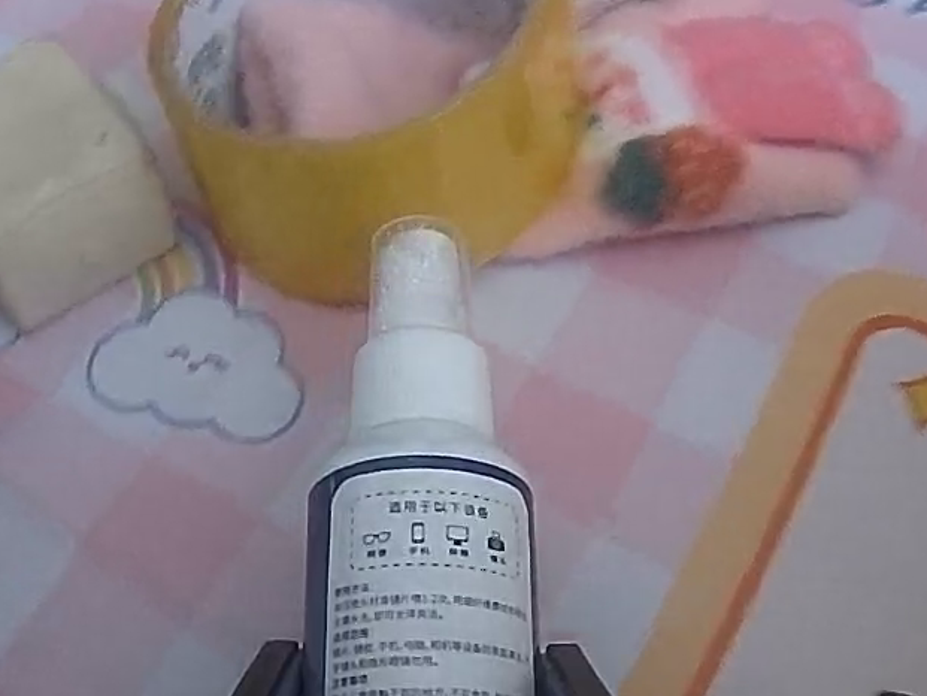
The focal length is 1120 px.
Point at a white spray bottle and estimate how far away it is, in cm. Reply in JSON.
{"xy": [426, 607], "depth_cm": 12.8}
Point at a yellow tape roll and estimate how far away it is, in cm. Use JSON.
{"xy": [369, 69], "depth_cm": 22.4}
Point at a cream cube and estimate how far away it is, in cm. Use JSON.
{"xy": [42, 181], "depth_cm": 20.6}
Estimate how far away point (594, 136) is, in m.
0.218
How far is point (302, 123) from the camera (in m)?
0.213
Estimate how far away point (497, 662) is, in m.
0.127
